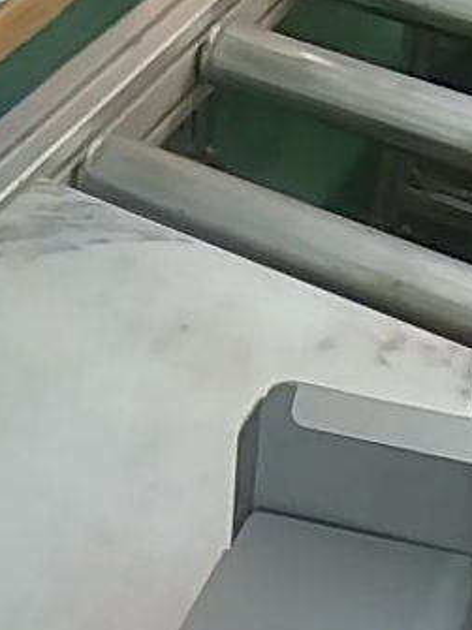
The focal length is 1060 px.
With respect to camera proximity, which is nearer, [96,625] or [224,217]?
[96,625]

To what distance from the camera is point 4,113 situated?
2.084 ft

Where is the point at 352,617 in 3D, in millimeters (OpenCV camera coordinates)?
(35, 90, 329)

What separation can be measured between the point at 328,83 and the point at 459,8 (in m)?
0.155

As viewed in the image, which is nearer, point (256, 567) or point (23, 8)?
point (256, 567)

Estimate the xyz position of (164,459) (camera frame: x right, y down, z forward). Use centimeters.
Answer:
(-3.0, 6.1, 46.5)

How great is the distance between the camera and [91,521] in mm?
449

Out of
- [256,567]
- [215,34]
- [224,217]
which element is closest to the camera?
[256,567]

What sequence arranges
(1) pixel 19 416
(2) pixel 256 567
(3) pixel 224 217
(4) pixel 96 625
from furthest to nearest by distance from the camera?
(3) pixel 224 217 → (1) pixel 19 416 → (4) pixel 96 625 → (2) pixel 256 567

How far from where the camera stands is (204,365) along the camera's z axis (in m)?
0.507

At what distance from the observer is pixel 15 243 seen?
0.560 m

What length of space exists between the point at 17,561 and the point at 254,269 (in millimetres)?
191

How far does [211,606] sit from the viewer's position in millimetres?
331

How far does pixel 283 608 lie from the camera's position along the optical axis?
0.331 metres

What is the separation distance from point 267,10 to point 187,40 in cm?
14.0

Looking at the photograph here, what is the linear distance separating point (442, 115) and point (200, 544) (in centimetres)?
36.2

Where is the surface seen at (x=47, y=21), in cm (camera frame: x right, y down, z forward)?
(-12.4, -19.3, 69.0)

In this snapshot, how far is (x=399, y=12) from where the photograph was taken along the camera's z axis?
0.807 metres

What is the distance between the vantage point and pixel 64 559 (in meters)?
0.439

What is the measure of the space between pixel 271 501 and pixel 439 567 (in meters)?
0.056

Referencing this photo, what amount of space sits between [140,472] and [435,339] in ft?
0.519

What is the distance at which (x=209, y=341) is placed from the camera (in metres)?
0.518

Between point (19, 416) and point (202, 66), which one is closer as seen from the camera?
point (19, 416)
